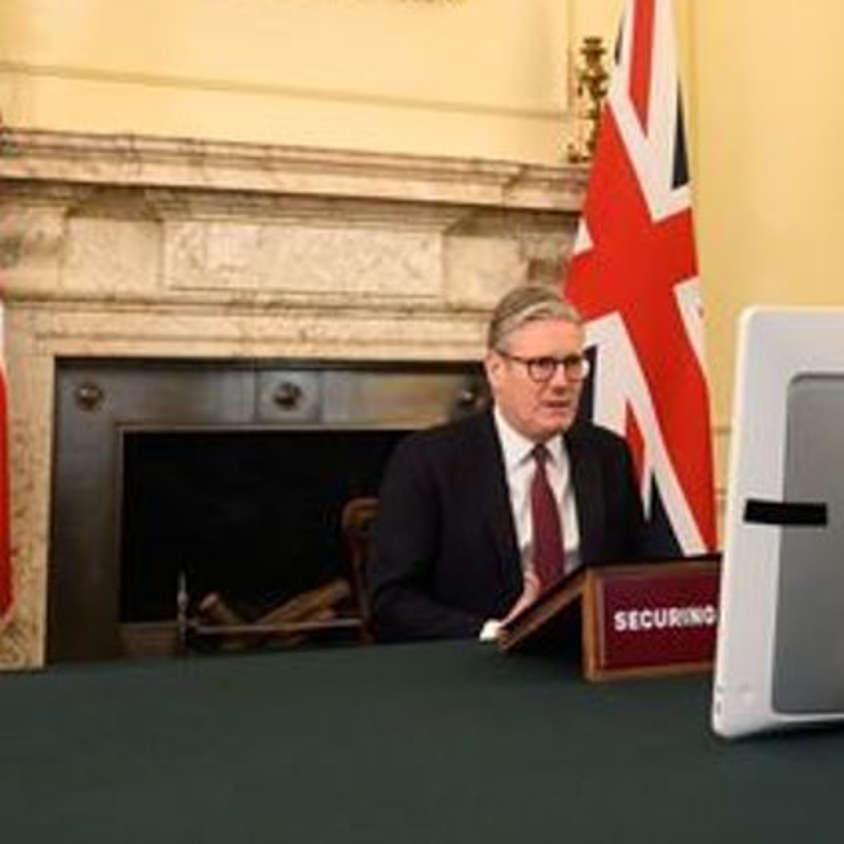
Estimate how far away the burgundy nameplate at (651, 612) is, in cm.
133.0
